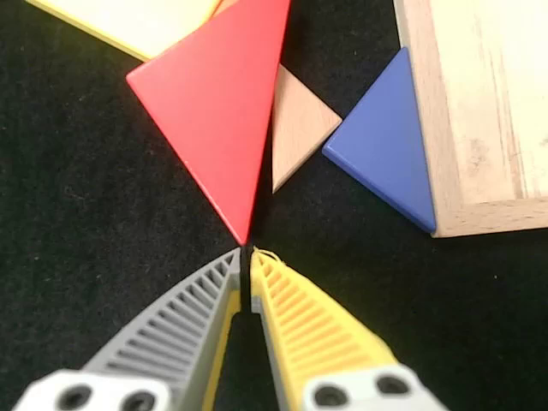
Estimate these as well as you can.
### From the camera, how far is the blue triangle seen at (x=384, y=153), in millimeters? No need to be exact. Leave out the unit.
133

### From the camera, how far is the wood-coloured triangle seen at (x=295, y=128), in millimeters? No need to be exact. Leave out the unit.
134

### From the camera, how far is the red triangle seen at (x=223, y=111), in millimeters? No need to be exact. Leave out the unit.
126

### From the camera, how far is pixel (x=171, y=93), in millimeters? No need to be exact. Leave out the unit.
126

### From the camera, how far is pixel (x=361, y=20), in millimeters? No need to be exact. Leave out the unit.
145

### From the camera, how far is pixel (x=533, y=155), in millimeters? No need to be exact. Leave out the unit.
133

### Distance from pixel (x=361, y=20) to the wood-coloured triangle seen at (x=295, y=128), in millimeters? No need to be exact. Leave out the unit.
50

